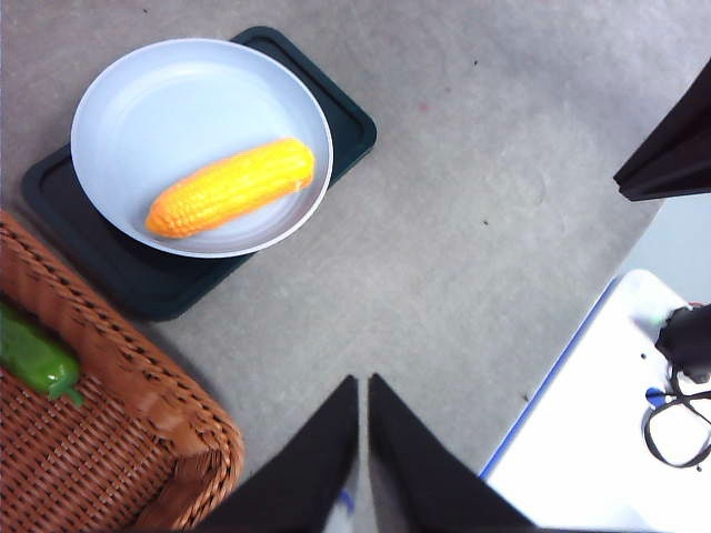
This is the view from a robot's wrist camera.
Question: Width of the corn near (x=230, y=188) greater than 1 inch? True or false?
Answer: true

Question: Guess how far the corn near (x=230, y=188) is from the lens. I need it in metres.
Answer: 0.396

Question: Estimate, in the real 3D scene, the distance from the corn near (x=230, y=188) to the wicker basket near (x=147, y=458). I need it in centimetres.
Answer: 20.4

